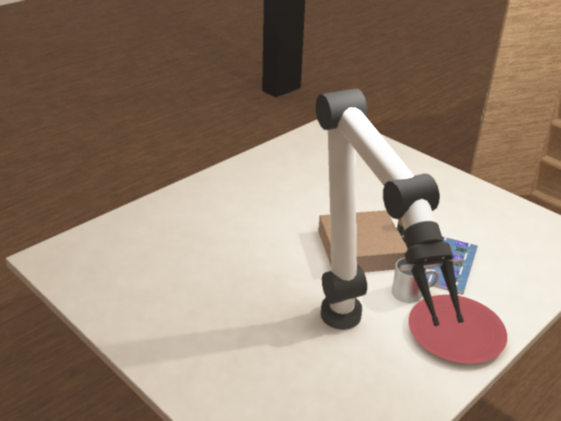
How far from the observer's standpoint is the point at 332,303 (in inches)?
61.56

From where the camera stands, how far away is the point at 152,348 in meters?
1.533

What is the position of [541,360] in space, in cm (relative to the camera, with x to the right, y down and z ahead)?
(90.8, 52.1, 237.2)

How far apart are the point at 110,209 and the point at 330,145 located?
1836 millimetres

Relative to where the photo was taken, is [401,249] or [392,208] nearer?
[392,208]

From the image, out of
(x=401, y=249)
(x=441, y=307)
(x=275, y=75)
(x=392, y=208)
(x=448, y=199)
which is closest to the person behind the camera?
(x=392, y=208)

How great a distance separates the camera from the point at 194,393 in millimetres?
1432

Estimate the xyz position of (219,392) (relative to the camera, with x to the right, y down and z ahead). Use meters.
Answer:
(-0.128, 0.383, 1.436)

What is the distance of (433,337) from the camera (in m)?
1.584

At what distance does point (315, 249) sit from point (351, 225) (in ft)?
1.203

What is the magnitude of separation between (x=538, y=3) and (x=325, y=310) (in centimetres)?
174.1

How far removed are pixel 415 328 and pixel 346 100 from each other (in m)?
0.570

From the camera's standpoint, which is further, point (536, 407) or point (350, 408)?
point (536, 407)

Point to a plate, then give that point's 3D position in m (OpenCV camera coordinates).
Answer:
(458,338), at (0.415, 0.297, 1.584)

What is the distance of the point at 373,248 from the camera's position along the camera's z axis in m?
1.769

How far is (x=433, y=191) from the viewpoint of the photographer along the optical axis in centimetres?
129.0

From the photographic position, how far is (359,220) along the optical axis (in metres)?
1.872

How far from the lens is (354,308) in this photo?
5.288ft
